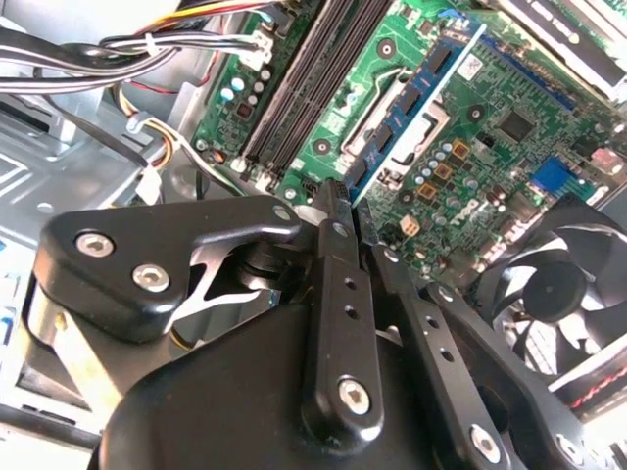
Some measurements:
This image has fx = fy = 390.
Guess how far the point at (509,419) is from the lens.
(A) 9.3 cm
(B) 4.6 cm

(A)

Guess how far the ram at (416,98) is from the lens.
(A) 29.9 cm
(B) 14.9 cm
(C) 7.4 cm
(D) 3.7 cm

(B)

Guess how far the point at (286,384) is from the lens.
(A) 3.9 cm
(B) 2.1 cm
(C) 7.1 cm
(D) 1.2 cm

(C)

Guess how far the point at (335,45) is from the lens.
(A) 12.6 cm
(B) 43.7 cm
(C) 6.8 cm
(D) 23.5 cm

(D)

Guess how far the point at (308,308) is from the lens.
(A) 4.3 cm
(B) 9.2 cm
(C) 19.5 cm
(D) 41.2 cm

(B)

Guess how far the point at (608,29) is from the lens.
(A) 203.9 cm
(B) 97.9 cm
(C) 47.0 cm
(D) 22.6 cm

(D)

